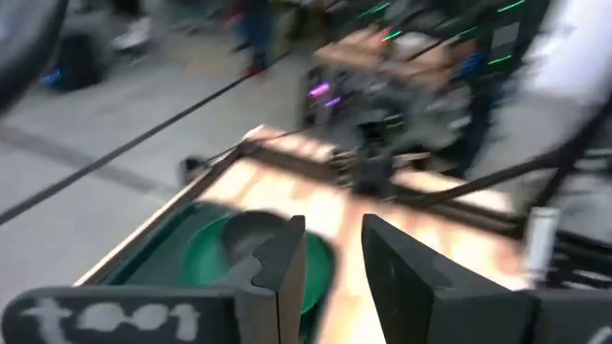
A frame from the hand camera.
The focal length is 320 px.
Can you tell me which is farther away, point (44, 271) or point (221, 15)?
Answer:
point (221, 15)
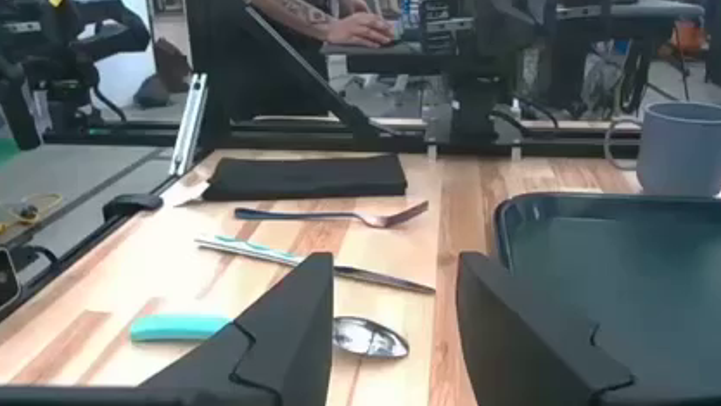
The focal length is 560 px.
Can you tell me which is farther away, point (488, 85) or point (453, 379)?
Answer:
point (488, 85)
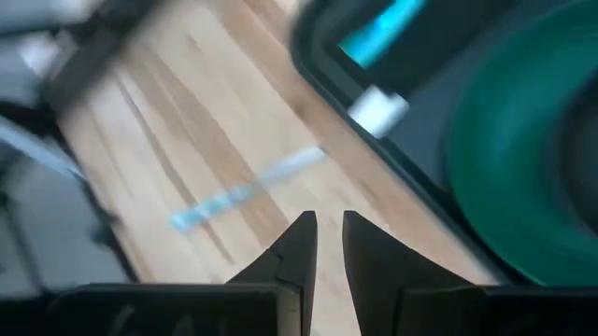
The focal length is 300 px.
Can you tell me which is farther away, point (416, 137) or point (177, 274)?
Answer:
point (177, 274)
